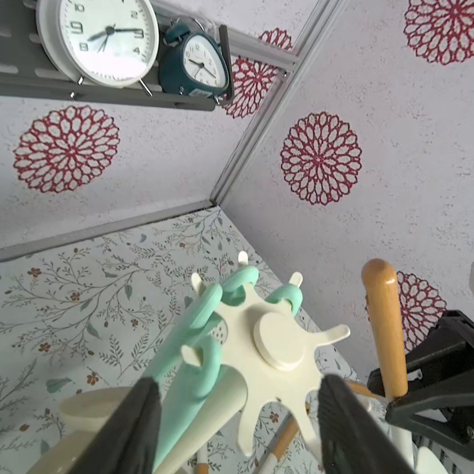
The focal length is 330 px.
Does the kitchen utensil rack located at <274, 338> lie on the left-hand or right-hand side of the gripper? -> Right.
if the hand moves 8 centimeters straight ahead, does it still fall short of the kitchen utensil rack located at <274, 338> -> Nope
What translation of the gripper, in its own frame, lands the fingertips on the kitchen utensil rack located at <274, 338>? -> Right: 1.2 centimeters / down: 3.0 centimeters / forward: 4.6 centimeters.
